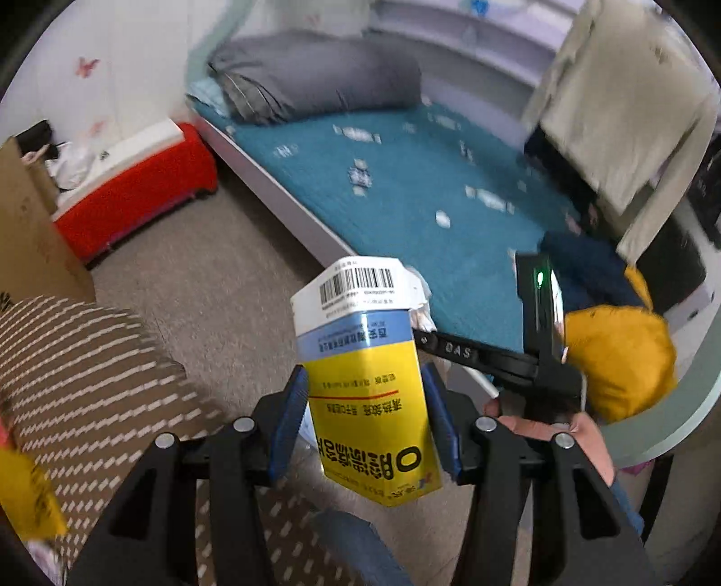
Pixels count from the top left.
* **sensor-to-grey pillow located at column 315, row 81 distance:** 29.3 in.
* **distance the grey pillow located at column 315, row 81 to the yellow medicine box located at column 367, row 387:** 41.5 in.
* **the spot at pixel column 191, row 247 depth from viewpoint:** 39.2 in.
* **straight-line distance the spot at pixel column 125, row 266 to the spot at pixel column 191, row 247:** 13.9 in.
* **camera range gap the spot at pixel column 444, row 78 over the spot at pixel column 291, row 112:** 14.6 in.
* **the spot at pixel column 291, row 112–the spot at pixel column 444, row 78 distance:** 39.7 in.
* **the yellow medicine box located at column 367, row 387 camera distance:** 3.5 in.
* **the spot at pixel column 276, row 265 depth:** 40.2 in.
